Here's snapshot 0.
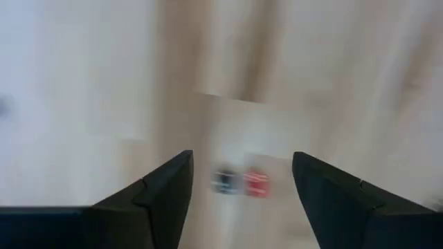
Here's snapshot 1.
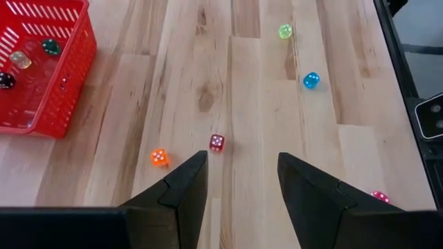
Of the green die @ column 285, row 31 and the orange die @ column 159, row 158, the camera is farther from the green die.
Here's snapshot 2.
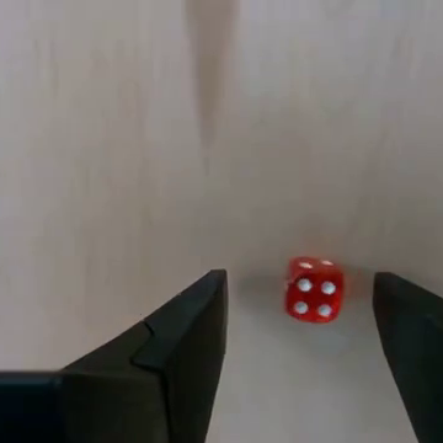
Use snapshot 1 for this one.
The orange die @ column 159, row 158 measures 18mm across.
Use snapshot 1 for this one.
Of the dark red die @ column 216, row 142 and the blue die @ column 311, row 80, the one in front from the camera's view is the dark red die.
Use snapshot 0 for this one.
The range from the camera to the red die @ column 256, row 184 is 184mm.
